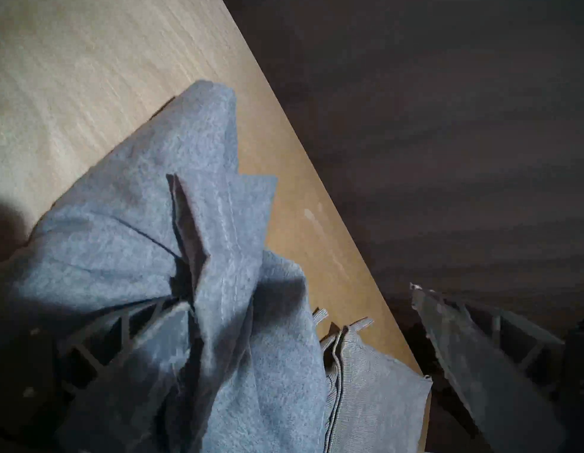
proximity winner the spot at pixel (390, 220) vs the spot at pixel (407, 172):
The spot at pixel (407, 172)
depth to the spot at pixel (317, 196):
11 inches
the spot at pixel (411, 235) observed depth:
40 inches
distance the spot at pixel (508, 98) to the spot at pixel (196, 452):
32 inches
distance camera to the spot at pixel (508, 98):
23 inches
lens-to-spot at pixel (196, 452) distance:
4 inches
